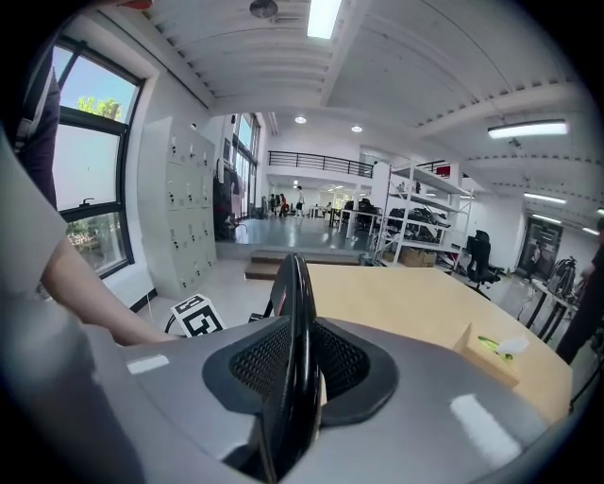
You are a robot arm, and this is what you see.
What distance is the point at 325,302 from the camera at? (Unit: meters) Roughly is fine. Reply in plain English. Answer: The z-distance from the camera to the point at 325,302 is 0.4 m.
How far from the point at 325,302 is the point at 328,276? (Unit: meters) Roughly is fine. Reply in plain English. Answer: The distance separating the point at 328,276 and the point at 325,302 is roughly 0.2 m.
Is it the case that the point at 328,276 is closer to the camera than the point at 263,305? (Y/N) Answer: Y
Tell me how far into the scene the point at 189,215 sits, measured from the camera. (Unit: meters) Roughly is fine. Reply in plain English. Answer: The point at 189,215 sits 1.3 m from the camera.
